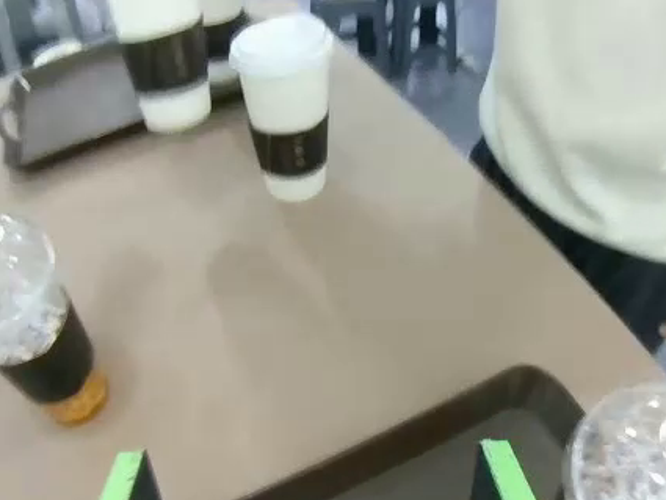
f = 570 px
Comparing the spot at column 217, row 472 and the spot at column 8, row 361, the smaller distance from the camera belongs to the spot at column 8, row 361.
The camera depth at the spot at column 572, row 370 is 41.3 cm.
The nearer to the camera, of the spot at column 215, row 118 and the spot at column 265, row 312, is the spot at column 265, row 312.
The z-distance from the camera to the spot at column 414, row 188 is 56.7 cm.
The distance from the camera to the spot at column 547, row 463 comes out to 35.8 cm.
